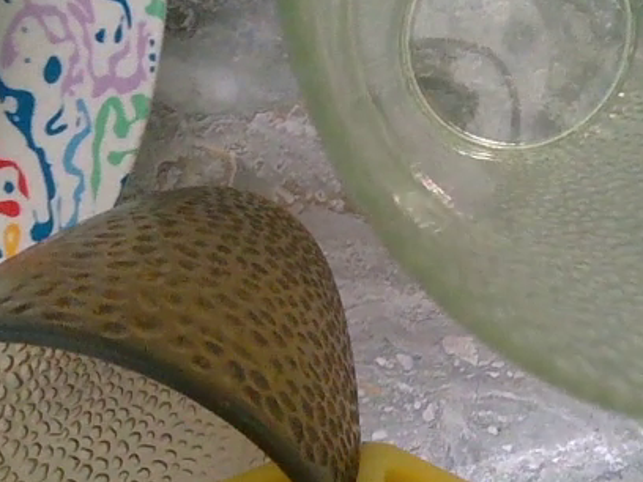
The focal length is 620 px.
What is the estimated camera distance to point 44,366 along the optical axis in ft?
0.38

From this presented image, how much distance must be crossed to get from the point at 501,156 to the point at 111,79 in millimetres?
95

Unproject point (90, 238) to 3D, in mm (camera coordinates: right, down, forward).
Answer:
(-32, 0, 85)

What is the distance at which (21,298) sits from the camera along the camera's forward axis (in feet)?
0.23

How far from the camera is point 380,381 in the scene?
0.560ft

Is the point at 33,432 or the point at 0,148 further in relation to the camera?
the point at 0,148

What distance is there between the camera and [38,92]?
0.479 ft

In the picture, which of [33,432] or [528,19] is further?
[528,19]

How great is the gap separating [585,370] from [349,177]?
0.269 feet

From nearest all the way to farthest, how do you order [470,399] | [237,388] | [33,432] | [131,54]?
1. [237,388]
2. [33,432]
3. [131,54]
4. [470,399]

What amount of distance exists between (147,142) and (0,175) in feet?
0.12

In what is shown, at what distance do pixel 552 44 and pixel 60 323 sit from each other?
0.13 m

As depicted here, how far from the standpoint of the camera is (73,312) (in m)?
0.07

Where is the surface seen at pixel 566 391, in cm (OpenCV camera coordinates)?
(6.7, 4.1, 16.6)

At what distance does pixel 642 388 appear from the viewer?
0.16 metres

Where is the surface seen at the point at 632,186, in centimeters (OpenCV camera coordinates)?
(7.7, -1.3, 15.2)

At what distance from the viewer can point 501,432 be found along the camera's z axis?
0.560ft

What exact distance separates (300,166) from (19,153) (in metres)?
0.07

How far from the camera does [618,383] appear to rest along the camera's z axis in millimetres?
164

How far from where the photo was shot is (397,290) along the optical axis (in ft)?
0.54

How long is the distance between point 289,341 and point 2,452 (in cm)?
6.2

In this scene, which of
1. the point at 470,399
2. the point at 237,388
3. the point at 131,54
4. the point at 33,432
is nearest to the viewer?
the point at 237,388

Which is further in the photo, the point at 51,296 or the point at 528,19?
the point at 528,19
